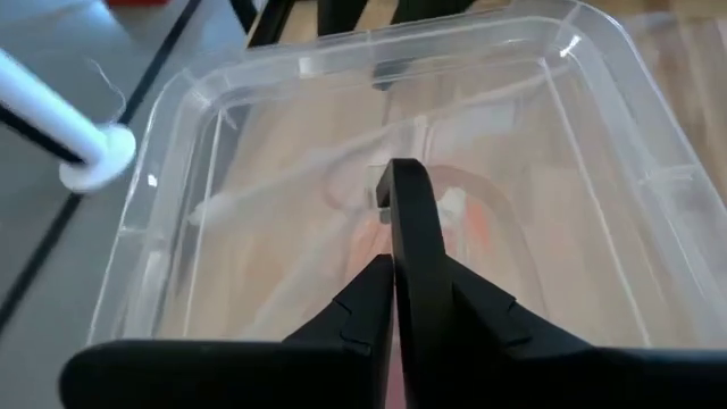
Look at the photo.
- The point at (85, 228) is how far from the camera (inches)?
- 50.6 in
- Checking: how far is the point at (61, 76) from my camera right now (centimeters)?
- 168.9 cm
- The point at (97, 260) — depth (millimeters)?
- 1214 mm
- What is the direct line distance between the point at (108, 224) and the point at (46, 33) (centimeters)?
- 137.0 cm
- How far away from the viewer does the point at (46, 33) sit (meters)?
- 1.893 m
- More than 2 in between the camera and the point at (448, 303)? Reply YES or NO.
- YES
